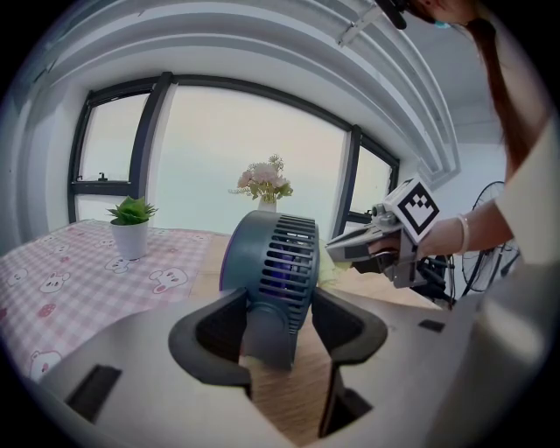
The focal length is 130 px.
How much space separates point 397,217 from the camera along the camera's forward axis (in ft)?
0.452

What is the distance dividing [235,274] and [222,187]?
92.8cm

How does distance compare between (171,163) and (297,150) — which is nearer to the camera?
(171,163)

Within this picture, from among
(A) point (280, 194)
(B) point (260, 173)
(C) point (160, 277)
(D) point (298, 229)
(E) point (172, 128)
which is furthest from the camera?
(E) point (172, 128)

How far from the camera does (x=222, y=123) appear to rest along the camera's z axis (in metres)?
0.778

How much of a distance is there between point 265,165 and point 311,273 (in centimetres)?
33.9

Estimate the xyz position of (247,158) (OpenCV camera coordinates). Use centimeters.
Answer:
(-23.8, -47.7, 89.5)

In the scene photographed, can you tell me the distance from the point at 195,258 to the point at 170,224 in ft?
2.520

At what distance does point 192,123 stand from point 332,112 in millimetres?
1148

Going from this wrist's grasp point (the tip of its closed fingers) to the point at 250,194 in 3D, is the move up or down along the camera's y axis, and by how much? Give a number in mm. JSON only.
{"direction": "up", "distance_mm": 153}

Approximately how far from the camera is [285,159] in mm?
985

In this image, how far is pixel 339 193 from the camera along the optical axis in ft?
3.923

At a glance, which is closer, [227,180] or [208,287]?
[208,287]

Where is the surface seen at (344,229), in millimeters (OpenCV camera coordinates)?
(657, 60, 1263)

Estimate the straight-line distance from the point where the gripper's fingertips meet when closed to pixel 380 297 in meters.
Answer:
0.364

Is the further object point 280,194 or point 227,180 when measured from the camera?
point 227,180

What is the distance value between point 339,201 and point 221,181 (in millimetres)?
1047

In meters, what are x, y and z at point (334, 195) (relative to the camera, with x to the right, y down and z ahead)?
(0.534, -0.275, 1.213)

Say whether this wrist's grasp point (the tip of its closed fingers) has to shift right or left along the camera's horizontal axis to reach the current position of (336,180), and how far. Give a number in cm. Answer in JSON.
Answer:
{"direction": "right", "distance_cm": 54.0}

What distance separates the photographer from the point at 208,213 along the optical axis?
0.898 metres

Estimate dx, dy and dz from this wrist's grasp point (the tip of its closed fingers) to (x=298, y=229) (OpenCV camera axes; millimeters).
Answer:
(9, -48, 5)

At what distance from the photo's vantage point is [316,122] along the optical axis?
3.220ft

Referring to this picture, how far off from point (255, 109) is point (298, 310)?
1206 mm

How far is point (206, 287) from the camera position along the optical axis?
241 mm

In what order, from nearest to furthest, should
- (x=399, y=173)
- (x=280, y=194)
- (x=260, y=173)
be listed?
1. (x=260, y=173)
2. (x=280, y=194)
3. (x=399, y=173)

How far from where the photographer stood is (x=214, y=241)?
1.584ft

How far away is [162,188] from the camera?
75.2 centimetres
